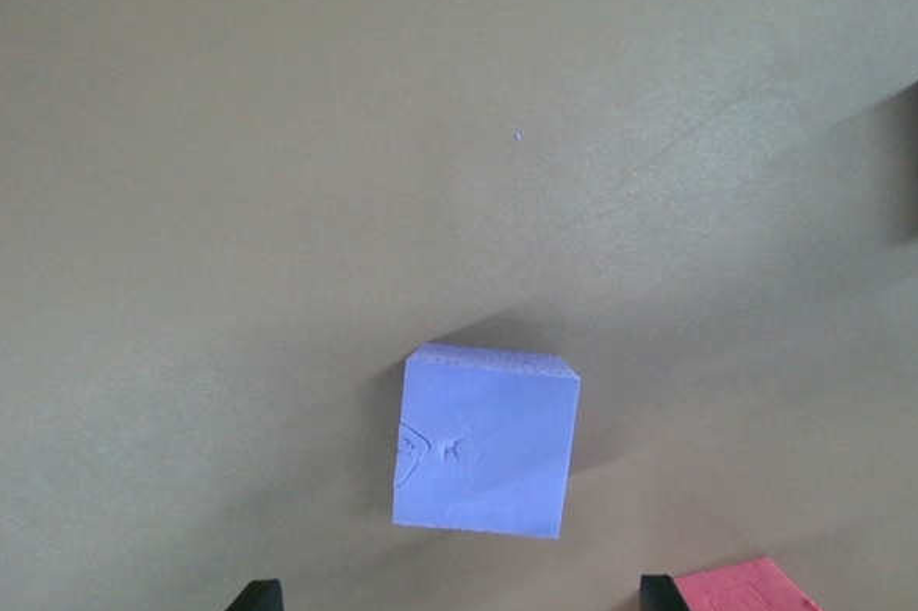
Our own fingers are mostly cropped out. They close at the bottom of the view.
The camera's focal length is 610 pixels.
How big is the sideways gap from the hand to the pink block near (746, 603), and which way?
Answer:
It's 11.3 cm to the right.
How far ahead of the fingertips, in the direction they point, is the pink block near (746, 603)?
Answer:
Roughly 8.0 cm ahead of the tips.
